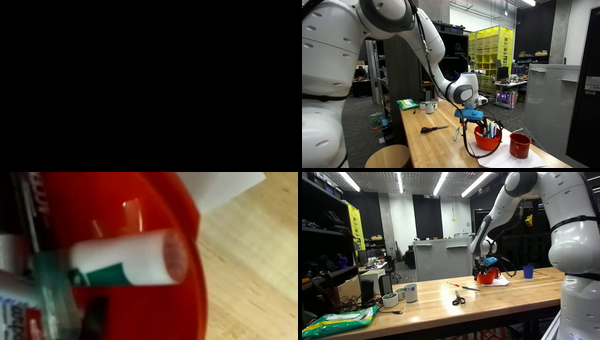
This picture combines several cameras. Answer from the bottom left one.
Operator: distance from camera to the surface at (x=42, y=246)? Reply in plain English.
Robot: Maybe 14.1 centimeters.
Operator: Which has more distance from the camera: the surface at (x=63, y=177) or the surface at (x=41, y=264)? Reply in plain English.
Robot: Looks like the surface at (x=63, y=177).
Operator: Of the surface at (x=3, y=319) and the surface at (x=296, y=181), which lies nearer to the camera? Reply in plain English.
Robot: The surface at (x=3, y=319) sits closer.
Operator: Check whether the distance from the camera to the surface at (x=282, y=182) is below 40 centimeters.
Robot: yes
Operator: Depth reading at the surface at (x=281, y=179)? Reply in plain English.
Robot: About 18.1 centimeters.
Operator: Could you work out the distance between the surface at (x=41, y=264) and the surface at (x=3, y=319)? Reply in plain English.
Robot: Looks like 2.2 centimeters.
